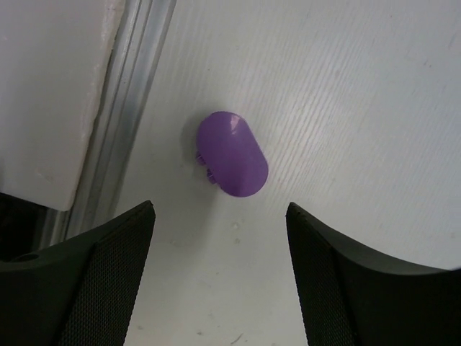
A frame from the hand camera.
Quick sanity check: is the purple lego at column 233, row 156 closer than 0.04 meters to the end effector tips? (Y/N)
N.
